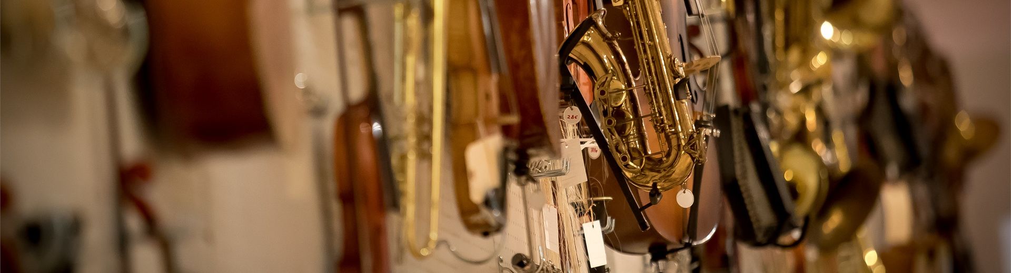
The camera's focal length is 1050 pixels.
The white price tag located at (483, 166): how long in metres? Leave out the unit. 0.09
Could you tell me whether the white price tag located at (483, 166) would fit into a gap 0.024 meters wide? No.
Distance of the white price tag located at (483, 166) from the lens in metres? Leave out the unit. 1.38
